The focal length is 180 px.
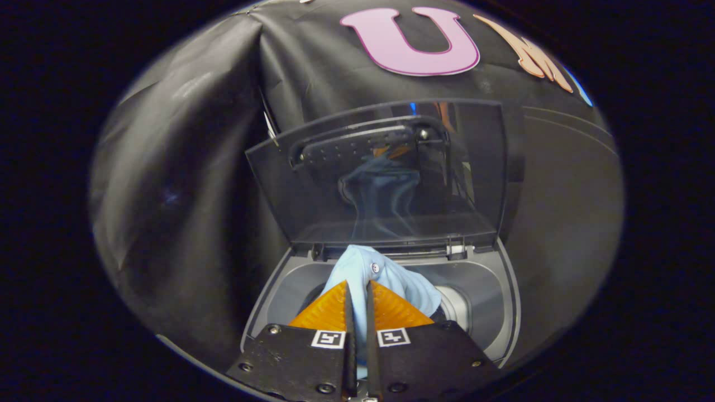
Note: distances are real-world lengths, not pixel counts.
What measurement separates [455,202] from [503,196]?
68 mm

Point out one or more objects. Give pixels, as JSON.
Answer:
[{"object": "clear lid", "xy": [313, 190]}, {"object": "light blue garment", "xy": [385, 276]}, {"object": "washing machine", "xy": [505, 313]}]

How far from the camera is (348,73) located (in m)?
0.311

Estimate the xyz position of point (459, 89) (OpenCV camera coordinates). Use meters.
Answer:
(0.211, -0.297, 0.271)

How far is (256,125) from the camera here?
337mm

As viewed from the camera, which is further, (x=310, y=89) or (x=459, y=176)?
(x=310, y=89)

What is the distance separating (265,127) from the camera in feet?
1.184

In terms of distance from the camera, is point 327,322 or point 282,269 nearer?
point 327,322

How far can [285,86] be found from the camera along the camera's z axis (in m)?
0.300

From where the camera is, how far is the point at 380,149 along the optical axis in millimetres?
189

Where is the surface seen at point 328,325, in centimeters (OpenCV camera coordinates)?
(-1.7, 7.0, 7.6)

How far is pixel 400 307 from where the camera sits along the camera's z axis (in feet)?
0.312

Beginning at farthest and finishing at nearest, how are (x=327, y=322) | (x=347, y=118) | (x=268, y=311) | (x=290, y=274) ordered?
1. (x=290, y=274)
2. (x=268, y=311)
3. (x=347, y=118)
4. (x=327, y=322)

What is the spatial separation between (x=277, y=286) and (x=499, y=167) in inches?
15.72

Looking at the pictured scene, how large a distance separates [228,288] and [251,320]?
0.127 metres

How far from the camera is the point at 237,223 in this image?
1.097 ft

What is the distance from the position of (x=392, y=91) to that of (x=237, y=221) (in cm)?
47.3

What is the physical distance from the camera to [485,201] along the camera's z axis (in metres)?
0.195
